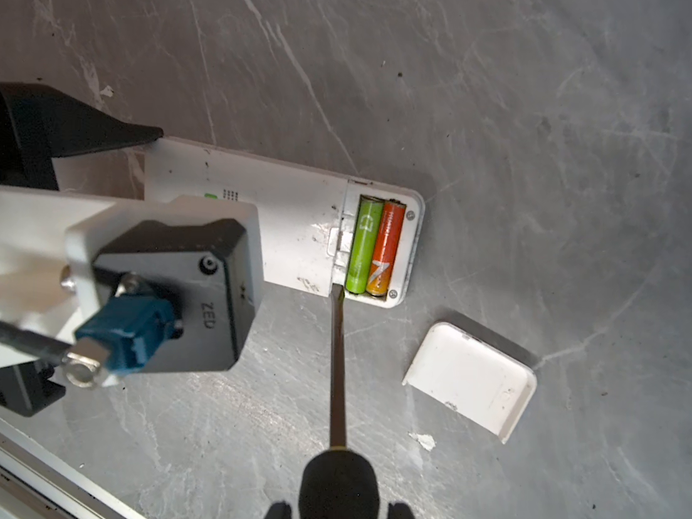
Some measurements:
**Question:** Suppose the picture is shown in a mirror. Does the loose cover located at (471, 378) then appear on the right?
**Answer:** no

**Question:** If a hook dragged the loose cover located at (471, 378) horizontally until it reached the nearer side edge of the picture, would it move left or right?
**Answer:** right

